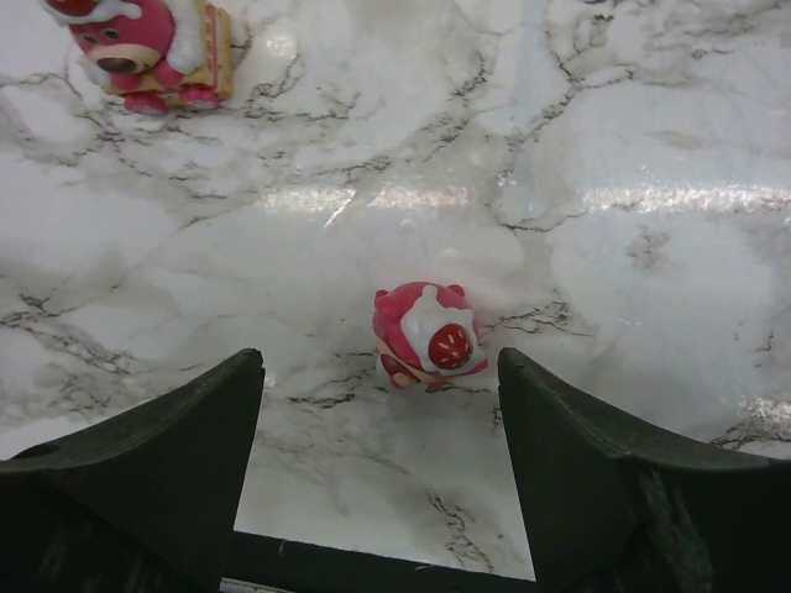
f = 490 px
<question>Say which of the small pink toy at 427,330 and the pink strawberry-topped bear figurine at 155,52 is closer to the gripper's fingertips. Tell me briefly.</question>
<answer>The small pink toy is nearer.</answer>
